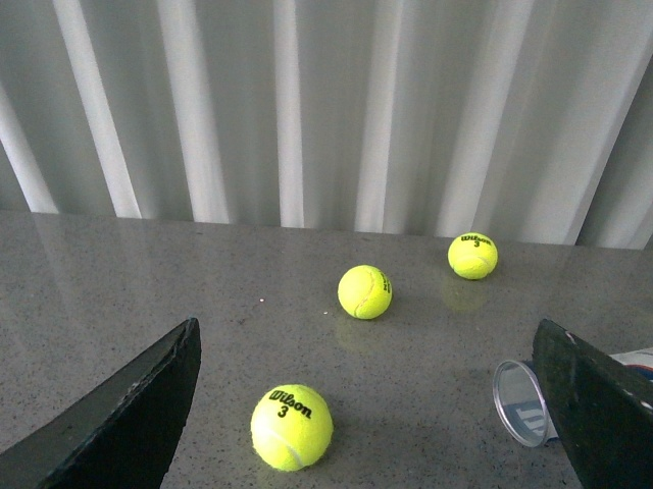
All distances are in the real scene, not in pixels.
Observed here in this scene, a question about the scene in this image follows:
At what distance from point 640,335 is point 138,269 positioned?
0.683m

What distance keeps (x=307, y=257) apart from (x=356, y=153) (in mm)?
185

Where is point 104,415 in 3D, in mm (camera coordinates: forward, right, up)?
(66, -36, -27)

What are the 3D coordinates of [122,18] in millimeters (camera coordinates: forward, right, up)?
(567, -286, 326)

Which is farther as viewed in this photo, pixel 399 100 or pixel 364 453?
pixel 399 100

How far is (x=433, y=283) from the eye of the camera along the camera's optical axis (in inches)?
23.38

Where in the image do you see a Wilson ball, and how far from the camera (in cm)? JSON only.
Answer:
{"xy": [290, 426], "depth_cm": 32.0}

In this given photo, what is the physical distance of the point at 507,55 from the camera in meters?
0.553

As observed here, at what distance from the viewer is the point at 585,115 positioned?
59.8 centimetres

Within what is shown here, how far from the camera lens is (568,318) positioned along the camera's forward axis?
53.8cm

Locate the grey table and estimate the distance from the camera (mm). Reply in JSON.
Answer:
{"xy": [122, 276], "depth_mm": 572}

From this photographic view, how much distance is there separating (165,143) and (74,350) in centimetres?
37.1

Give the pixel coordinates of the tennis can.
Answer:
(523, 402)

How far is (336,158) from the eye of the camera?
668 millimetres

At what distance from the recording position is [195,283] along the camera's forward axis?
1.855 ft

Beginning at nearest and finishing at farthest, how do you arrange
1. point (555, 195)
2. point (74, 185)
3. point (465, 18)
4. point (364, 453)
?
1. point (364, 453)
2. point (465, 18)
3. point (555, 195)
4. point (74, 185)

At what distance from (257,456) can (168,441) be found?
0.993ft

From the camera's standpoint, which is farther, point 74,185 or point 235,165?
point 74,185

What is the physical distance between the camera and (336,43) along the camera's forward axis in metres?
0.568

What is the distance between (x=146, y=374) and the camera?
0.251 ft
